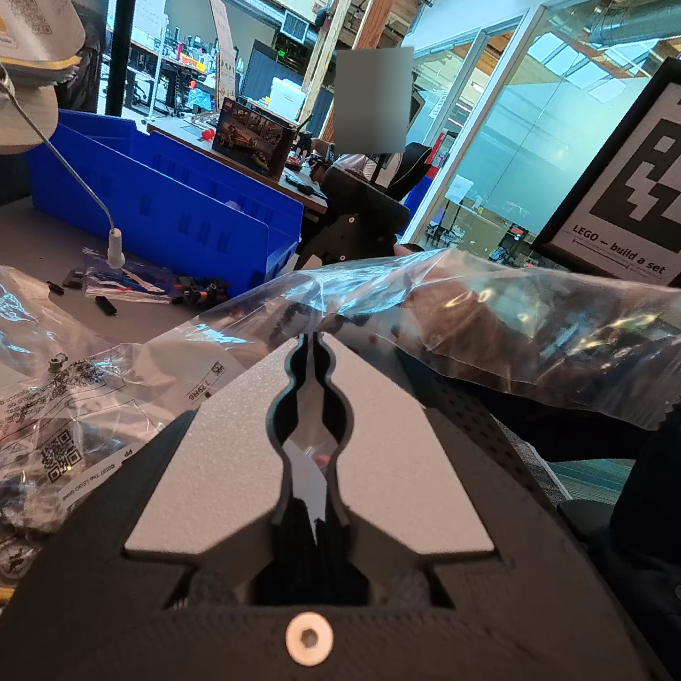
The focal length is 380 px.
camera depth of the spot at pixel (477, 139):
4090mm.
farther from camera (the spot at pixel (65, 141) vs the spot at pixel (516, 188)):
The spot at pixel (516, 188).
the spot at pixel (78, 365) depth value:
205mm.
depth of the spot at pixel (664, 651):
299mm.
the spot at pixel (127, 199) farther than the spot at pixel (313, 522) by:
175mm.
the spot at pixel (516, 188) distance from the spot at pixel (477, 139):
709mm.
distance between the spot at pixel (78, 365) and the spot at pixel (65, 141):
317mm.
